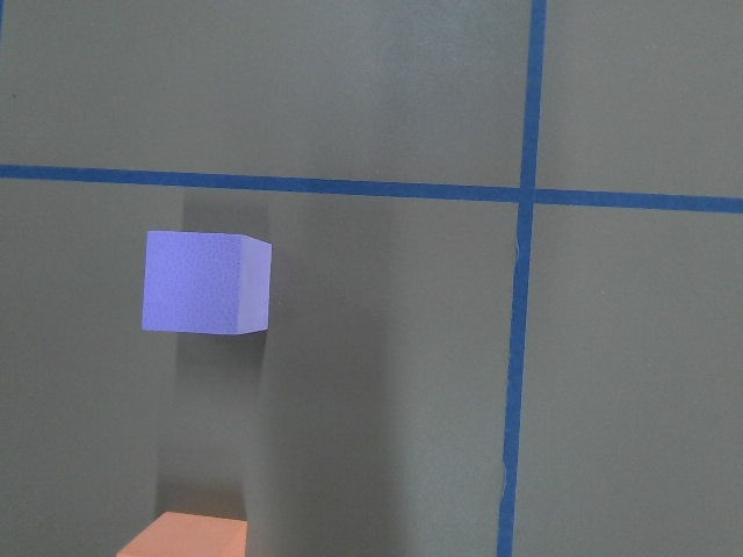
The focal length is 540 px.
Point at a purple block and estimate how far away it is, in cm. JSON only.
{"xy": [204, 279], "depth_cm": 32.1}
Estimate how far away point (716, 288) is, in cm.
35.3
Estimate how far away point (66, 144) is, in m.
0.397
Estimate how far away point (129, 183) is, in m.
0.392
